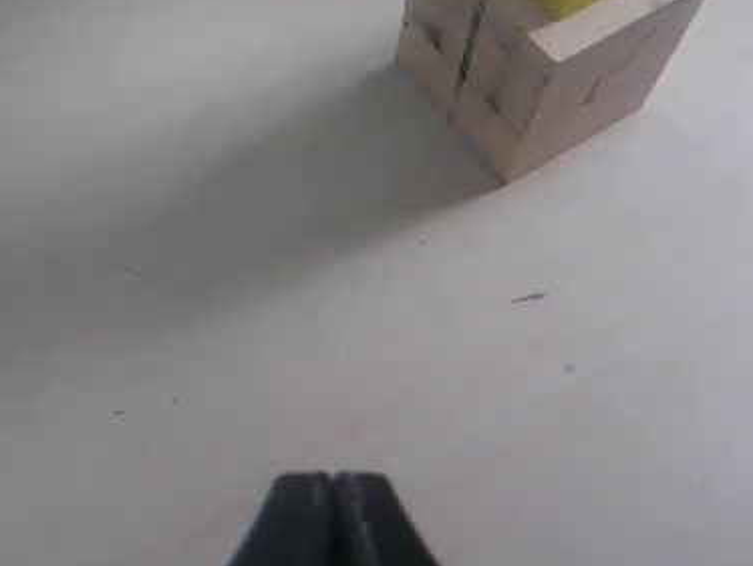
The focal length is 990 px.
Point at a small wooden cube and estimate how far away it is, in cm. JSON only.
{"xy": [528, 81], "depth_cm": 36.6}
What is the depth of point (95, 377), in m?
0.36
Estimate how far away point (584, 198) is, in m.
0.42
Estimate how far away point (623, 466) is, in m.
0.36
